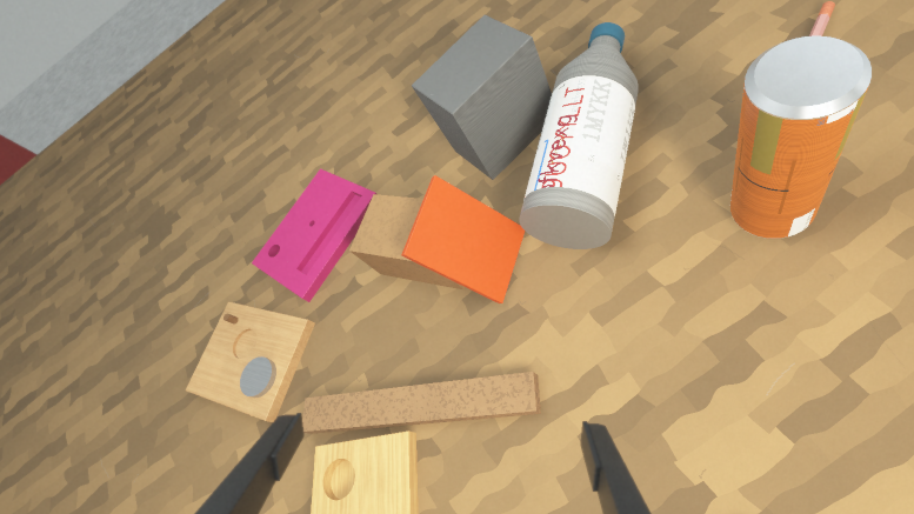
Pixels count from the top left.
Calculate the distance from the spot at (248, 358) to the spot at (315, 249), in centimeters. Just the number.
12.3
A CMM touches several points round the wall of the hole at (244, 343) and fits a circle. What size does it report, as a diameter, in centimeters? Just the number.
3.0
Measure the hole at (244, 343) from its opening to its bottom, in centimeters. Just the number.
0.4
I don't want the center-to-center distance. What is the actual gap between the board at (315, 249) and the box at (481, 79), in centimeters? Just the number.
9.1
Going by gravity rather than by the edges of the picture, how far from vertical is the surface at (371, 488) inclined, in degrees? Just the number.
90
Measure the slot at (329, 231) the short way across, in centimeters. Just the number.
1.7
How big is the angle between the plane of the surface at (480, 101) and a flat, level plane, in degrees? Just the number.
90
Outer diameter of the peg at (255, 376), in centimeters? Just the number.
3.6
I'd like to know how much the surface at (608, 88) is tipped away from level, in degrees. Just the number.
35
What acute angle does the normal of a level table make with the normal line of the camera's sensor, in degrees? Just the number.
36
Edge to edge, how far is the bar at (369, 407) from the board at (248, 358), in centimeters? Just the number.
3.4
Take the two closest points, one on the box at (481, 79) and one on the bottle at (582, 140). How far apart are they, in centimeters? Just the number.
0.6
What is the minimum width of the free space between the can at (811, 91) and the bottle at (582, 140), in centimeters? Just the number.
7.5
